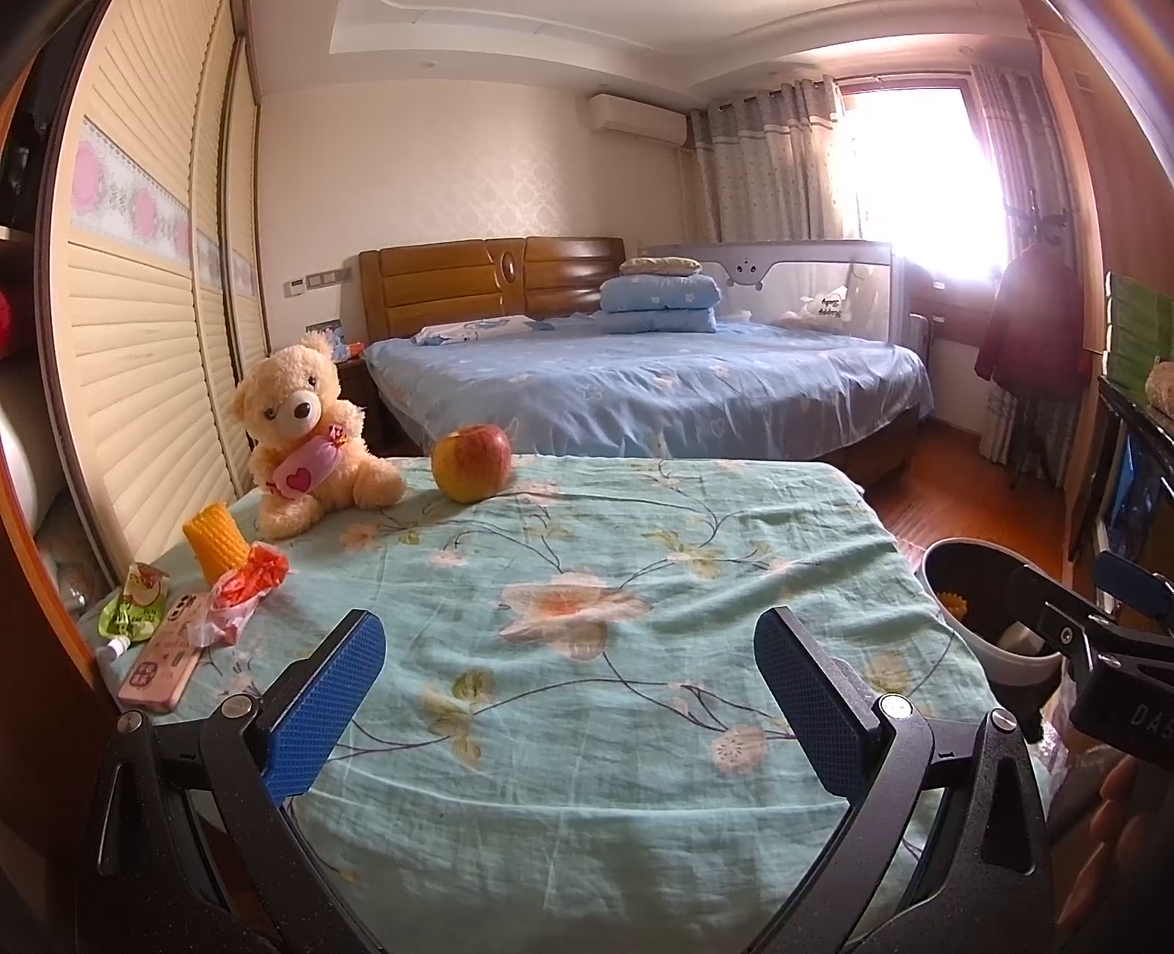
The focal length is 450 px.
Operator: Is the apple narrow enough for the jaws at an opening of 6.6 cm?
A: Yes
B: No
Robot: B: No
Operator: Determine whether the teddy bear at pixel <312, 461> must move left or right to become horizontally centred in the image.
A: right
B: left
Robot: A: right
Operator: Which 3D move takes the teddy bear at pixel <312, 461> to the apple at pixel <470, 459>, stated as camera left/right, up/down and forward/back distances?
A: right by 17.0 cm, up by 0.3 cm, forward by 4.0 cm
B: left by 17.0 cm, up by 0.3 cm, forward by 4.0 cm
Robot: A: right by 17.0 cm, up by 0.3 cm, forward by 4.0 cm
